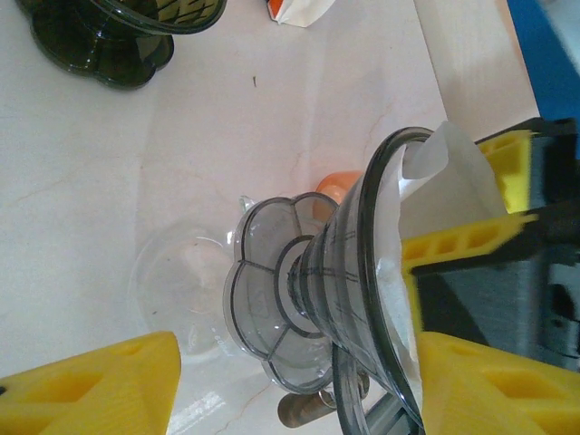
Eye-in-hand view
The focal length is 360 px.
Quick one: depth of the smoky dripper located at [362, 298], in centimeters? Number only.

9.3

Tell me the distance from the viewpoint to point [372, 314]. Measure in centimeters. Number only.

9.1

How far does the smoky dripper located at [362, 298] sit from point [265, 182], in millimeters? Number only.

238

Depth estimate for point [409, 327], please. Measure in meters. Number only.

0.089

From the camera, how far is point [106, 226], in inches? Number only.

8.9

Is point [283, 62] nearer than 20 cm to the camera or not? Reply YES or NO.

NO

